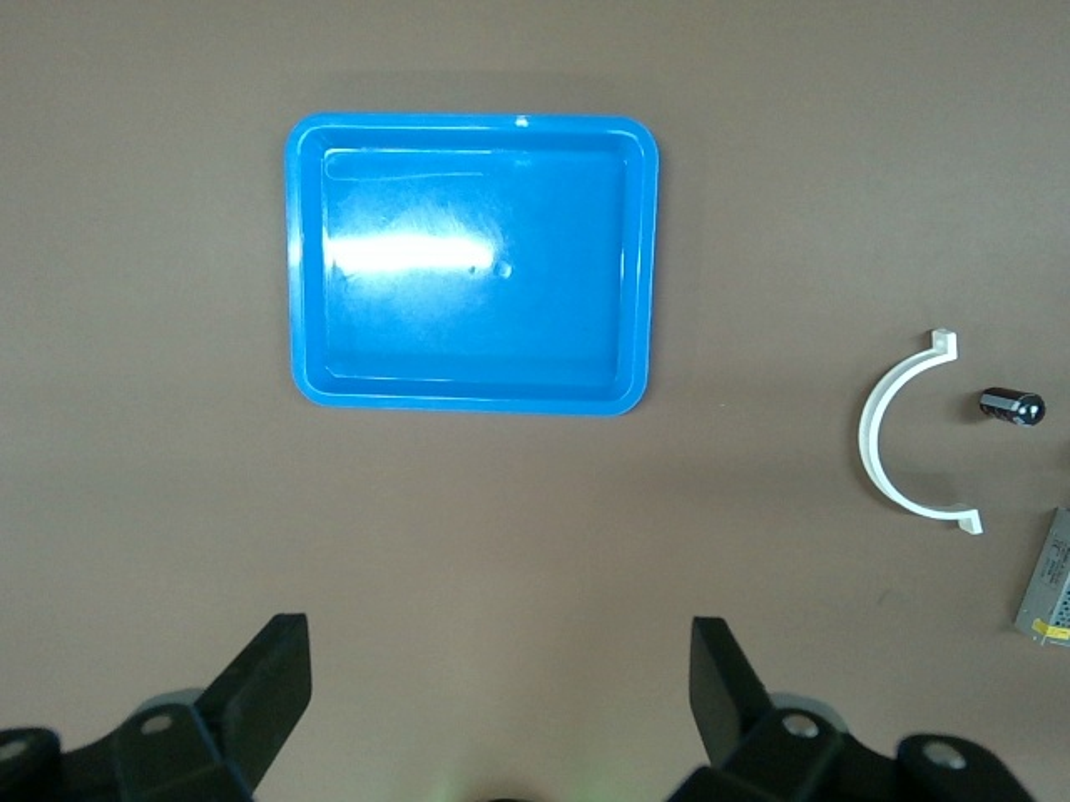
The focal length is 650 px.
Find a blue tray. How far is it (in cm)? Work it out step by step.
Position in the image: (473, 249)
Edge pixels: (290, 261), (652, 266)
Size in the image = sqrt((652 - 290)^2 + (266 - 261)^2) = 362 px
Physical size: about 33.2 cm
Depth = focal length * physical size / size in the image = 650 * 33.2 / 362 = 59.6 cm
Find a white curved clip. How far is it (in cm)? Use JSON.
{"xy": [945, 341], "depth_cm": 58.2}
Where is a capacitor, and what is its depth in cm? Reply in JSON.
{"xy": [1020, 408], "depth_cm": 56.2}
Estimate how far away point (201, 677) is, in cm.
69.2
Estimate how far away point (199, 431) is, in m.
0.648
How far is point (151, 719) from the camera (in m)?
0.105
